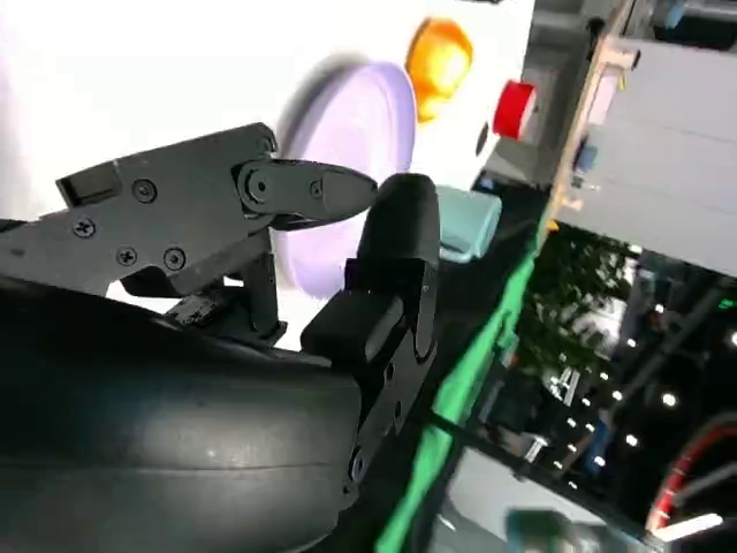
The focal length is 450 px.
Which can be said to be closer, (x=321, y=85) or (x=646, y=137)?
(x=321, y=85)

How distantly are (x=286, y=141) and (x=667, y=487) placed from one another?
211.25 inches

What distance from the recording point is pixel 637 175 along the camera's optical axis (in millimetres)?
2242

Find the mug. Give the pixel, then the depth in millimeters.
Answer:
[465, 225], 561 millimeters

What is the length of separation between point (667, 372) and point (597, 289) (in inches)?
49.20

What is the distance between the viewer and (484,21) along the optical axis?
568mm

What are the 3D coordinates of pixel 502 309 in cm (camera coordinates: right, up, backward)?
(32.7, -7.0, -110.4)

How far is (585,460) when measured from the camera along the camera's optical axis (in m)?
4.525

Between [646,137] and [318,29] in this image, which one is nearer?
[318,29]

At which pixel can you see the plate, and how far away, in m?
(351, 150), 0.384 m

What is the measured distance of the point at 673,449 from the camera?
4.354m

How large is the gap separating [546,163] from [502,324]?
136.9 cm

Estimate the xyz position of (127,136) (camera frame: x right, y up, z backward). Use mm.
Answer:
(-108, 65, -200)

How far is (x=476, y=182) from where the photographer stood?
4.106 feet

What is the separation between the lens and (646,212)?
7.778ft

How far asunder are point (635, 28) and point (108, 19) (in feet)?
8.141

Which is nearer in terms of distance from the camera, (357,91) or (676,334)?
(357,91)

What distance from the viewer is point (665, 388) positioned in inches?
175.64

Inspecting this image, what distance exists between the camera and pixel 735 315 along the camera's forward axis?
414.1cm
